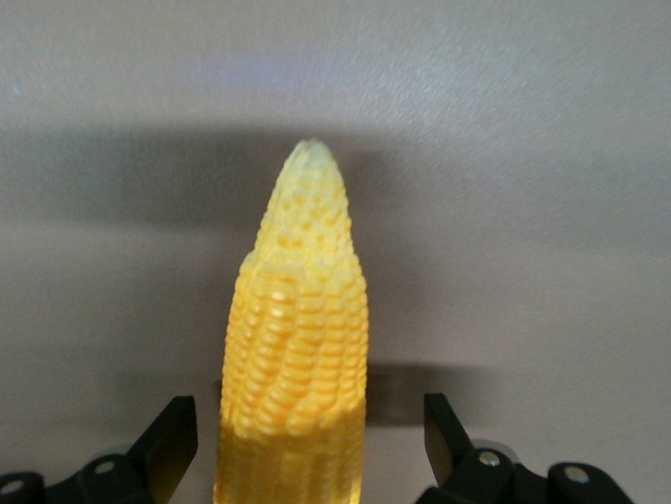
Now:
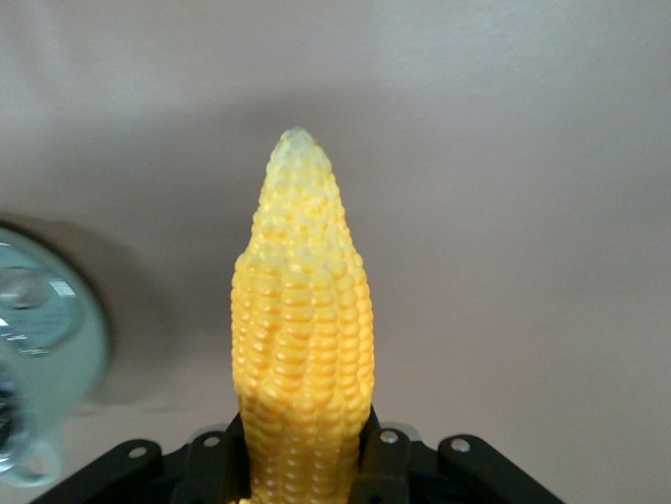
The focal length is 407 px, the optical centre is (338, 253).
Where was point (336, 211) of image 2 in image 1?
moved
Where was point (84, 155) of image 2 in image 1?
out of view
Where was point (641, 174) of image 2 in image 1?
[543, 289]
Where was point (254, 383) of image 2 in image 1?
moved
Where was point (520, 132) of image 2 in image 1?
[233, 122]
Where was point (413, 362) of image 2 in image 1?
out of view
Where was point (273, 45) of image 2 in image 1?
out of view
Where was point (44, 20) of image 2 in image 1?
out of view
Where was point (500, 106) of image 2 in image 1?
[172, 33]
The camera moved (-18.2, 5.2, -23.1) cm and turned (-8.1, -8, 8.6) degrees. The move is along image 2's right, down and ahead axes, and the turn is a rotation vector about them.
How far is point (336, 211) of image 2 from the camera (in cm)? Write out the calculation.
Same point in image 1: it moved, so can't triangulate
Depth by eye ~ 11.7 cm
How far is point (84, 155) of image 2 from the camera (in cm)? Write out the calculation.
Same point in image 1: out of view, so can't triangulate
Depth by eye ~ 39.1 cm
